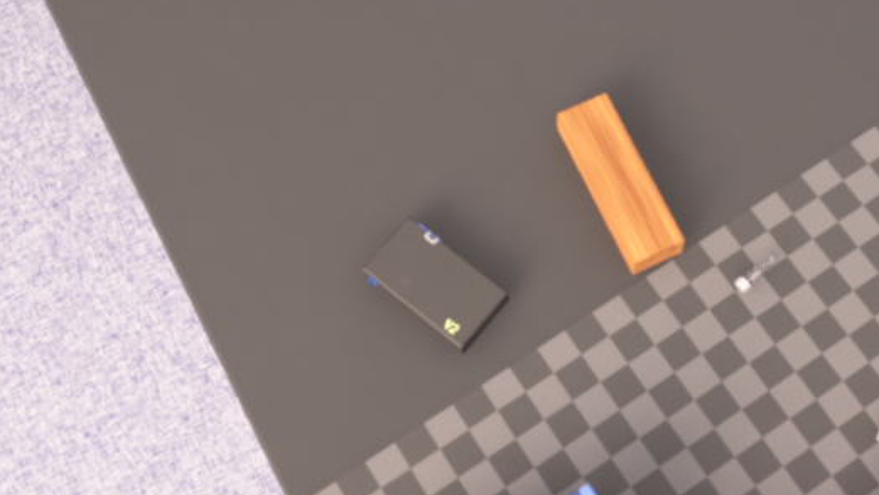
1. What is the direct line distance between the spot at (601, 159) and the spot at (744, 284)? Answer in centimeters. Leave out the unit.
7.8
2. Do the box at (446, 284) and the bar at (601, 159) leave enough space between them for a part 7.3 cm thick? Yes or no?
No
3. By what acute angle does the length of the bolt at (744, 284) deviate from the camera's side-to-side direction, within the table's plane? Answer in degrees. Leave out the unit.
41
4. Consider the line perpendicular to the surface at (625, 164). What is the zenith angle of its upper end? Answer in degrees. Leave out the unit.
0
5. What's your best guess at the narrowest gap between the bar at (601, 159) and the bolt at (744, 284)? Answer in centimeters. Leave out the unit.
2.5
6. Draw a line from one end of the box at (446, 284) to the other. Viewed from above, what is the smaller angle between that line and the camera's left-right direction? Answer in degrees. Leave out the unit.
40
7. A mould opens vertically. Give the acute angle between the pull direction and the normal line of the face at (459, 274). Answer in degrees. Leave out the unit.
0
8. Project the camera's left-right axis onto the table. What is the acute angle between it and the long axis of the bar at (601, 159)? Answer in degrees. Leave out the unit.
67
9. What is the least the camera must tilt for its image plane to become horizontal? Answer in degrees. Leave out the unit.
19
